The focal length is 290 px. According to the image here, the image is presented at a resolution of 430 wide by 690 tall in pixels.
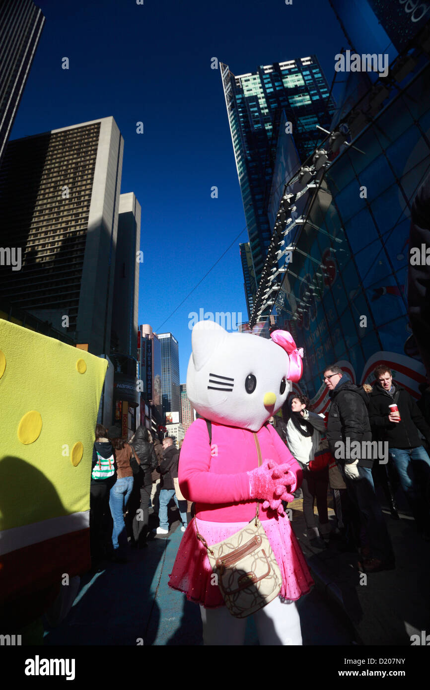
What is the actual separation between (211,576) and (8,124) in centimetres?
6629

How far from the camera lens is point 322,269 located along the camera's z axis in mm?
12773

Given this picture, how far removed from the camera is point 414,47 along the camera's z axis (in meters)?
7.89

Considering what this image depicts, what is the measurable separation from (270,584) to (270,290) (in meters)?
15.6

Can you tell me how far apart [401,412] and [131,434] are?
28.7 meters

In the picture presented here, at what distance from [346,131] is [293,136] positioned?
1014 centimetres

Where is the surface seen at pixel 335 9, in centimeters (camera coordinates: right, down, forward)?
(542, -1504, 1299)

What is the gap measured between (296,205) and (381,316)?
8.42 meters

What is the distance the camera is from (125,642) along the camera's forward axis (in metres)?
2.32

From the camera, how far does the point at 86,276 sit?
3031cm

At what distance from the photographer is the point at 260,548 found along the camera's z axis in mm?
1496

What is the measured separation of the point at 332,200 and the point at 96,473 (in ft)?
40.4

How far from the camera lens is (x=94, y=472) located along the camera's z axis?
161 inches

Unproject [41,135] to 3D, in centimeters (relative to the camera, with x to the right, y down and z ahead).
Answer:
(-2674, -3242, 4478)

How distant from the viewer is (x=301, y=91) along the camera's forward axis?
5912 centimetres

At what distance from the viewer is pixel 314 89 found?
199 ft

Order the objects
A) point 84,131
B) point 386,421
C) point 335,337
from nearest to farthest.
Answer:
point 386,421, point 335,337, point 84,131

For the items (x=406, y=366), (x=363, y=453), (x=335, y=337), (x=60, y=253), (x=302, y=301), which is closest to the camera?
(x=363, y=453)

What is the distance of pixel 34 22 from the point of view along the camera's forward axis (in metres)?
60.0

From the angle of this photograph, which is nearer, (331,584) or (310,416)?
(331,584)

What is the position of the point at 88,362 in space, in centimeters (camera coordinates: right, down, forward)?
(-75, 10, 173)

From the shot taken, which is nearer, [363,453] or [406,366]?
[363,453]

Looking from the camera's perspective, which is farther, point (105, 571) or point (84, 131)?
point (84, 131)
